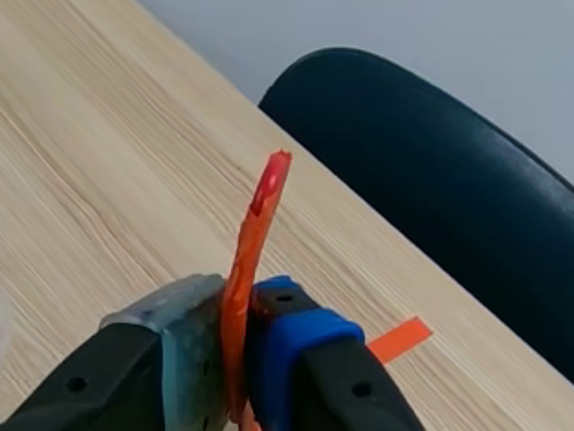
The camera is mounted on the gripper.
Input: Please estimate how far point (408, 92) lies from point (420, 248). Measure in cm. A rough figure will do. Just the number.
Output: 14
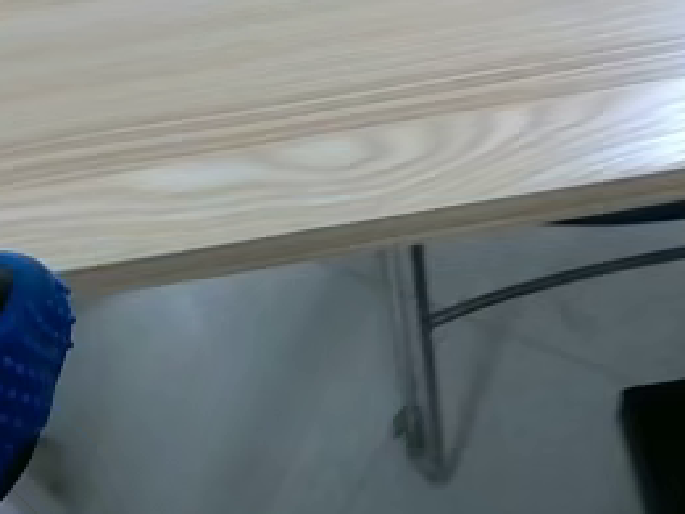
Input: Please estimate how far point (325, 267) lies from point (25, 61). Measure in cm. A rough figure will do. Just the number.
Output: 84
